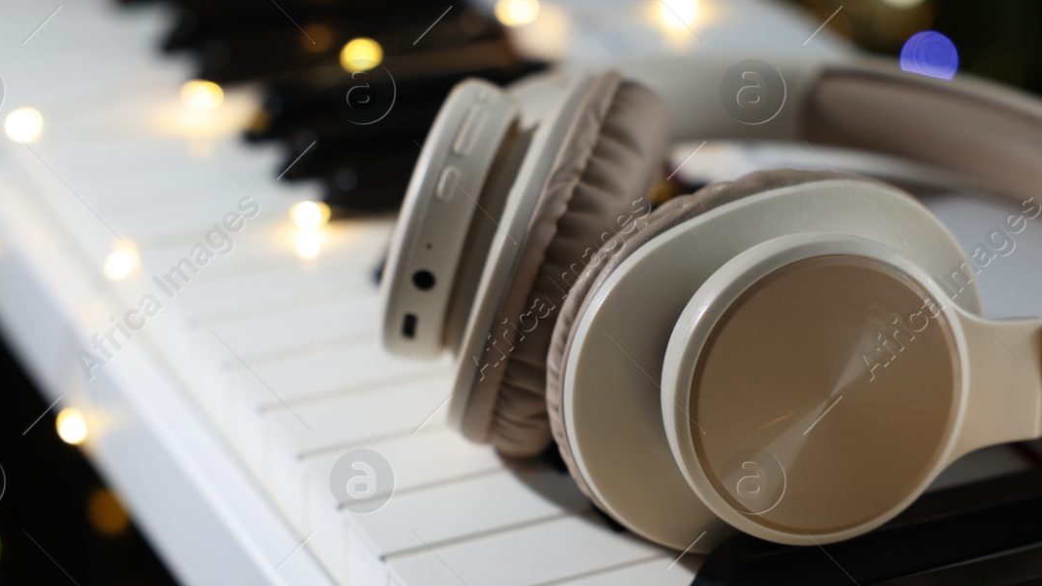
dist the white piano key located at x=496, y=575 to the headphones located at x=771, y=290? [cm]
They're about 8.1 cm apart.
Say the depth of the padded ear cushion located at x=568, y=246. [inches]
Depth: 17.2 in.
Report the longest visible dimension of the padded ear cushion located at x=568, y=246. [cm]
7.6 cm, roughly.
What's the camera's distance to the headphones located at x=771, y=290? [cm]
The depth is 40.6 cm.
